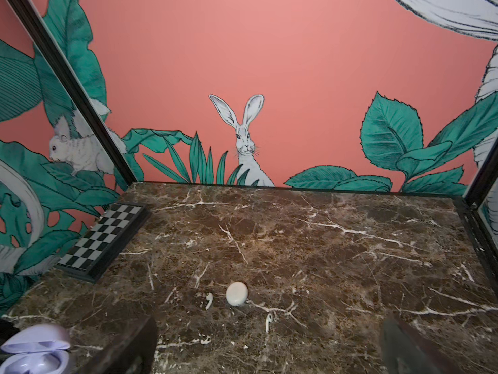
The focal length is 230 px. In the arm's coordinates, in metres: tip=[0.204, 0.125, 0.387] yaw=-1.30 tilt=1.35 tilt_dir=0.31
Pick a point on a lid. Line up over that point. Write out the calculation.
Lid: at (44, 337)
Going straight down, the gripper lands: below the picture
Gap right in the picture ≈ -0.207 m
Gap up in the picture ≈ 0.041 m
Picture right, in the arm's axes = (cos(yaw), sin(yaw)) = (cos(-1.30), sin(-1.30)) = (0.267, -0.964)
Picture up, in the arm's axes = (-sin(yaw), cos(yaw)) = (0.964, 0.267)
Move = gap right × picture right + gap up × picture up = -0.207 × (0.267, -0.964) + 0.041 × (0.964, 0.267) = (-0.016, 0.210) m
Target = tip + move = (0.204, 0.125) + (-0.016, 0.210) = (0.188, 0.335) m
Distance to move = √((-0.016)² + 0.210²) = 0.211 m
Lined up before the move (within 0.02 m)? 0.211 ≥ 0.02, so no
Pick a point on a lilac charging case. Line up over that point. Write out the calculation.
Lilac charging case: at (41, 364)
Going straight down, the gripper lands: below the picture
Gap right in the picture ≈ -0.208 m
Gap up in the picture ≈ 0.026 m
Picture right, in the arm's axes = (cos(yaw), sin(yaw)) = (cos(-1.30), sin(-1.30)) = (0.267, -0.964)
Picture up, in the arm's axes = (-sin(yaw), cos(yaw)) = (0.964, 0.267)
Move = gap right × picture right + gap up × picture up = -0.208 × (0.267, -0.964) + 0.026 × (0.964, 0.267) = (-0.030, 0.207) m
Target = tip + move = (0.204, 0.125) + (-0.030, 0.207) = (0.174, 0.332) m
Distance to move = √((-0.030)² + 0.207²) = 0.209 m
Lined up before the move (within 0.02 m)? 0.209 ≥ 0.02, so no
